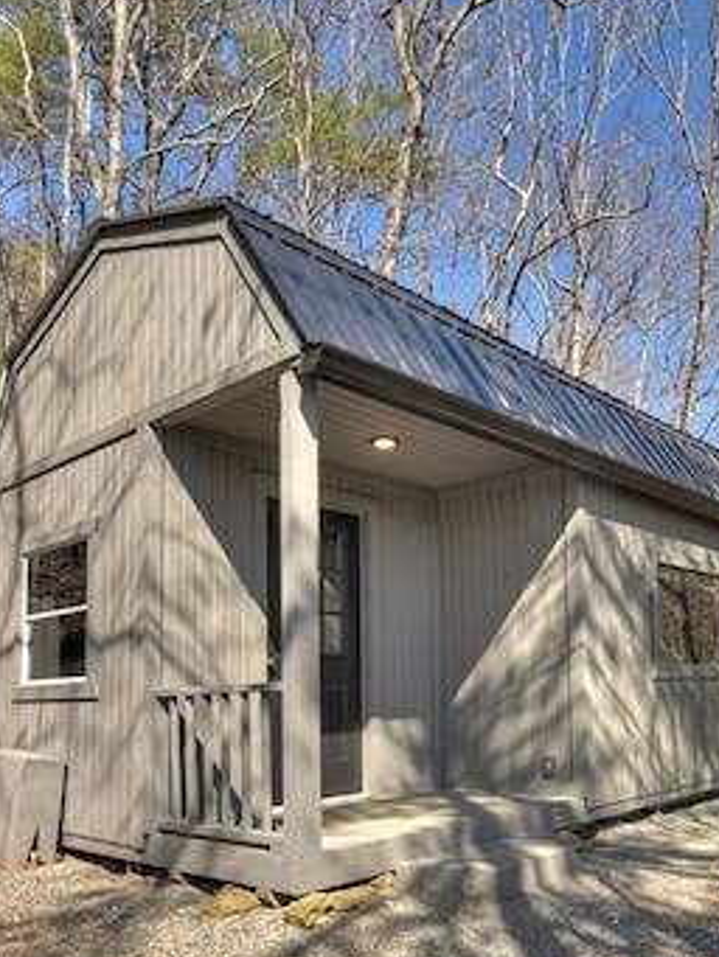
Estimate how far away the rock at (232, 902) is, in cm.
418.4
